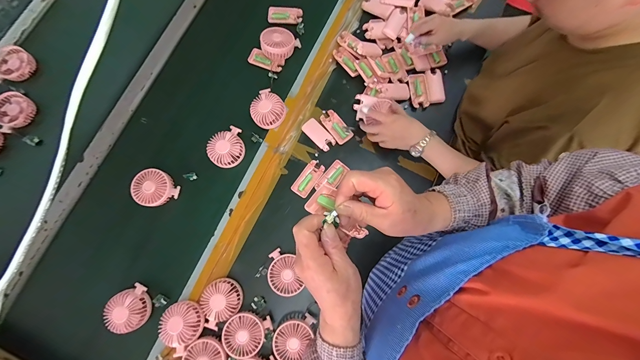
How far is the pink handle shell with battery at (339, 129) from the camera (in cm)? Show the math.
Opposite edges: (323, 110), (347, 141)
Real size ≈ 10.1 cm
Apparent size = √((347 - 323)² + (141 - 110)²) = 39 px
Focal length ≈ 270 px
Depth = focal length × real size / apparent size = 270 × 10.1 / 39 = 69.9 cm
